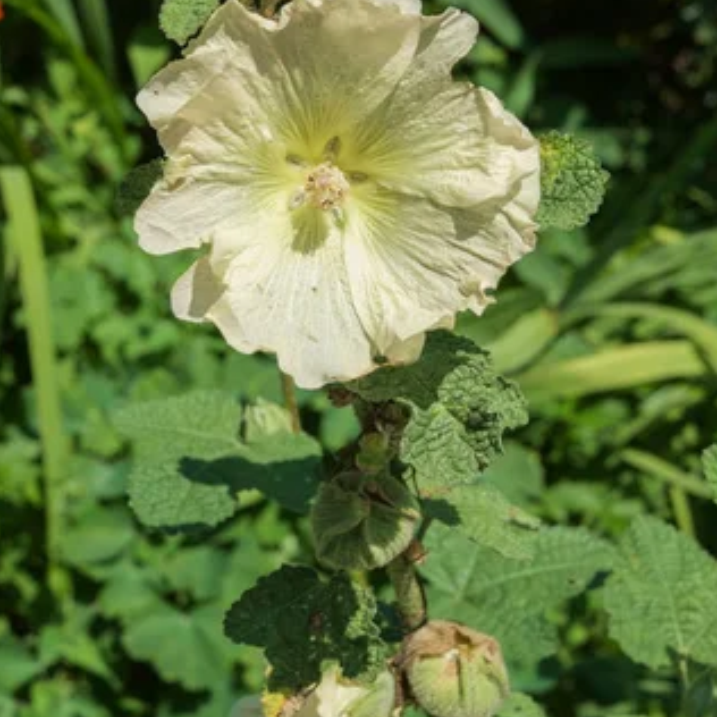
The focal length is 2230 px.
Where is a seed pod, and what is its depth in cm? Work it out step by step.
Location: (364, 520)
Edge pixels: (316, 541), (414, 500)
Apparent size = sqrt((414 - 316)^2 + (541 - 500)^2) = 106 px
Real size: about 2.5 cm
Depth = focal length * real size / apparent size = 2230 * 2.5 / 106 = 52.6 cm
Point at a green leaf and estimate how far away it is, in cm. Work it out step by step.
Location: (209, 461)
Edge pixels: (137, 452), (318, 473)
Apparent size = sqrt((318 - 137)^2 + (473 - 452)^2) = 182 px
Real size: about 4.9 cm
Depth = focal length * real size / apparent size = 2230 * 4.9 / 182 = 60.0 cm
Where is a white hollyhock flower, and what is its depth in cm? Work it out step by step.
Location: (336, 182)
Edge pixels: (155, 78), (500, 277)
Apparent size = sqrt((500 - 155)^2 + (277 - 78)^2) = 398 px
Real size: about 9.2 cm
Depth = focal length * real size / apparent size = 2230 * 9.2 / 398 = 51.5 cm
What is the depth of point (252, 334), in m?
0.514
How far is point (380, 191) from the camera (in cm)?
53.3
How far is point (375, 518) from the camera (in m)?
0.533
